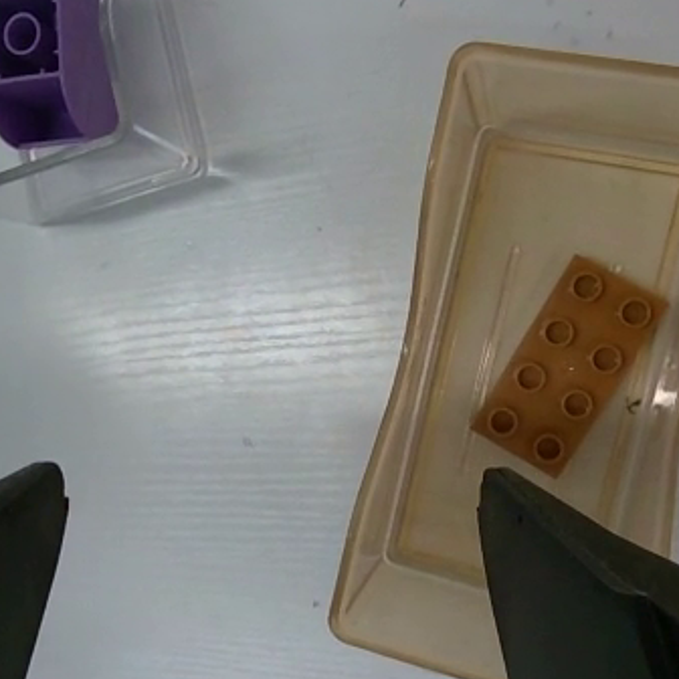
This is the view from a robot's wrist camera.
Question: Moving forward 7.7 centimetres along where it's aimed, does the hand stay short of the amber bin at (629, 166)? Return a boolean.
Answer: True

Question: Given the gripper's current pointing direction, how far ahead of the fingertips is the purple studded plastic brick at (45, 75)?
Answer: 15.1 centimetres.

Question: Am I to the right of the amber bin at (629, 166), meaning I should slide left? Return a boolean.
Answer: False

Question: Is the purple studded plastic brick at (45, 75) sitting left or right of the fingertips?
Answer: Left.

